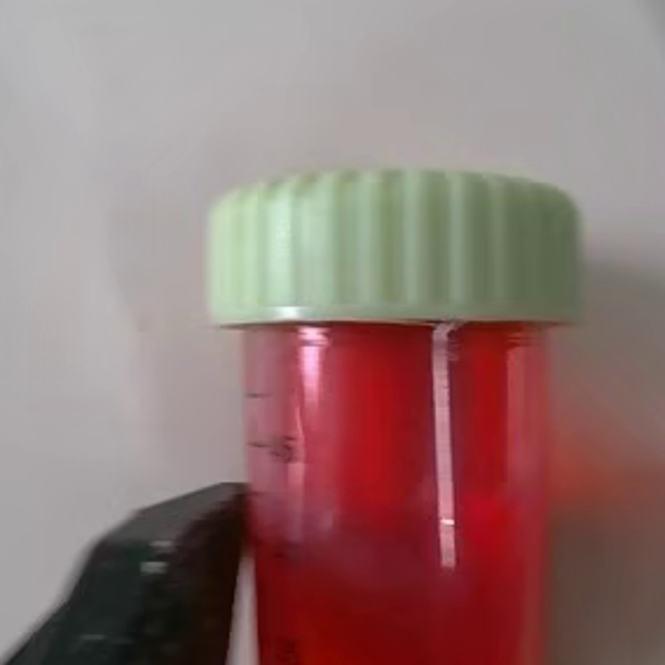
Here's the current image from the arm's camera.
[request] Let's figure out how wide the green cap located at (331,244) is.
[reply] 1.3cm
[request] Figure out the length of the green cap located at (331,244).
[reply] 3.5cm
[request] Distance between the green cap located at (331,244) and the red tube located at (399,434) please
[reply] 1.8cm
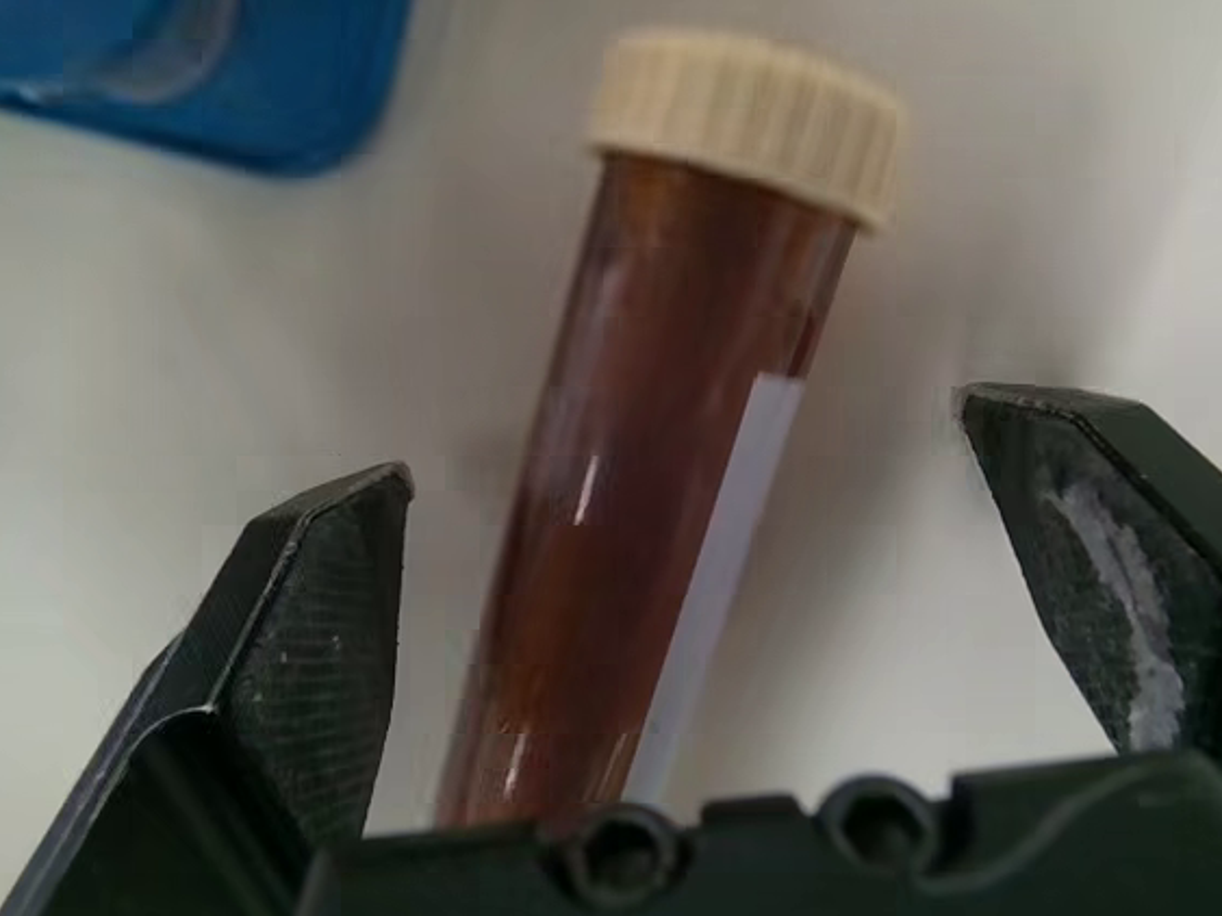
[request] Let's figure out how wide the cream-cap brownish tube located at (784,118) is.
[reply] 1.2cm
[request] Figure out the length of the cream-cap brownish tube located at (784,118).
[reply] 3.0cm
